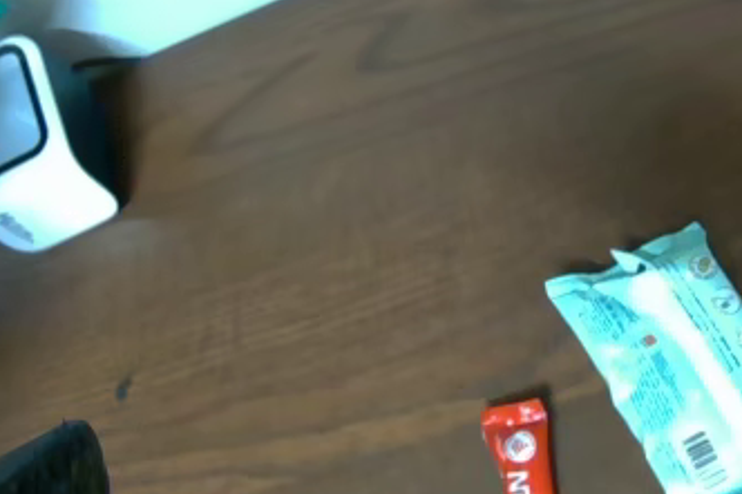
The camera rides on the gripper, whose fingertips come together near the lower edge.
Question for the scene: gripper goes 0.1 m ahead in its facing direction — is the pale green packet at (x=734, y=430) still beyond it?
Options: Yes | No
=> Yes
does the gripper need to shift left to line up with the pale green packet at (x=734, y=430)
Options: Yes | No
=> No
To get my fingers lined up with the red stick packet at (x=515, y=421), which way and how far do I move sideways?
Options: 0.03 m right | 0.03 m left
=> 0.03 m right
